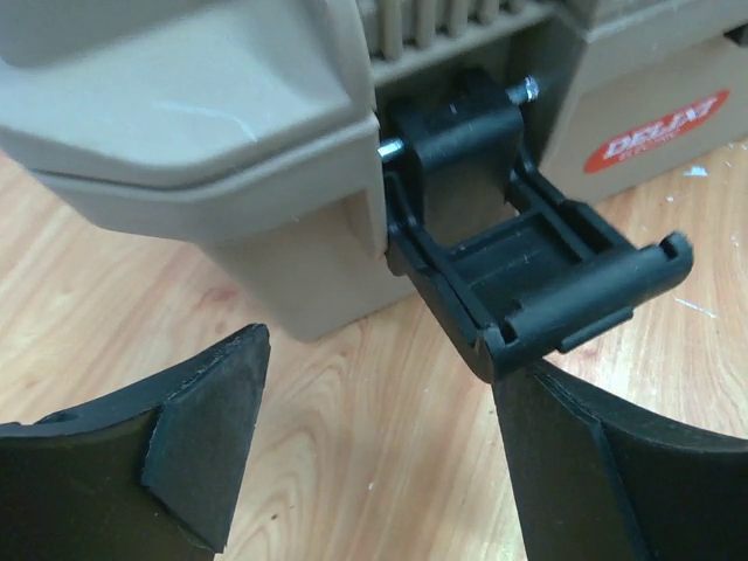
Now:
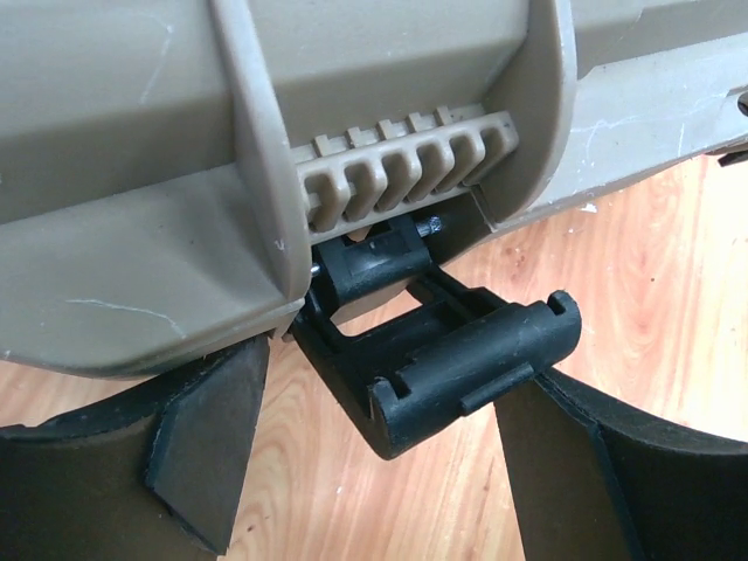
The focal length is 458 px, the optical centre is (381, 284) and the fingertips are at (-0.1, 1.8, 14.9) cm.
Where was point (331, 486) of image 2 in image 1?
[362, 480]
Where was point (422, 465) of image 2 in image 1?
[473, 467]
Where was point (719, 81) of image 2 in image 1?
out of view
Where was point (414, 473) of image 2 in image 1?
[462, 475]
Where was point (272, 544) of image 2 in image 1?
[295, 536]
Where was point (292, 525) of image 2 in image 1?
[318, 518]
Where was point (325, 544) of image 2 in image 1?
[352, 545]
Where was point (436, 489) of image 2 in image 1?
[491, 497]
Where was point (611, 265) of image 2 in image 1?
[736, 235]
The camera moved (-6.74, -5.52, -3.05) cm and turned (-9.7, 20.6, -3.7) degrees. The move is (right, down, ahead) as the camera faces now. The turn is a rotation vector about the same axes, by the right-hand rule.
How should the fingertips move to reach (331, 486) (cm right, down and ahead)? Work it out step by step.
Same point in image 1: (362, 480)
Lens distortion: small
Without the rotation = (362, 480) rotated by (9.7, -20.6, 3.7) degrees = (182, 399)
Parallax in x = 182 − 331 = -149 px
Pixels from centre = 182 − 381 = -199 px
Depth = (focal length × move right − pixels from centre × move ahead) ÷ parallax = (458 × (-6.74) − (-199) × (-3.05)) ÷ (-149) = (-3086.92 − 606.95) ÷ (-149) = -3693.87 ÷ (-149) = 24.8 cm
Right of the camera = (x − centre x) × depth ÷ focal length = (331 − 381) × 24.8 ÷ 458 = -2.7 cm
Down from the camera = (y − centre y) × depth ÷ focal length = (486 − 284) × 24.8 ÷ 458 = 10.9 cm
Offset = (right, down, depth) − fingertips = (-2.7, 10.9, 24.8) − (-0.1, 1.8, 14.9) = (-2.6, 9.1, 9.9) cm
Between the fingers? no
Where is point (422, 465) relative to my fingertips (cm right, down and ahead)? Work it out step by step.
Same point in image 1: (473, 467)
Lens distortion: small
Without the rotation = (473, 467) rotated by (9.7, -20.6, 3.7) degrees = (297, 381)
Parallax in x = 297 − 422 = -125 px
Pixels from centre = 297 − 381 = -84 px
Depth = (focal length × move right − pixels from centre × move ahead) ÷ parallax = (458 × (-6.74) − (-84) × (-3.05)) ÷ (-125) = (-3086.92 − 256.2) ÷ (-125) = -3343.12 ÷ (-125) = 26.7 cm
Right of the camera = (x − centre x) × depth ÷ focal length = (422 − 381) × 26.7 ÷ 458 = 2.4 cm
Down from the camera = (y − centre y) × depth ÷ focal length = (465 − 284) × 26.7 ÷ 458 = 10.6 cm
Offset = (right, down, depth) − fingertips = (2.4, 10.6, 26.7) − (-0.1, 1.8, 14.9) = (2.5, 8.8, 11.8) cm
Between the fingers? no
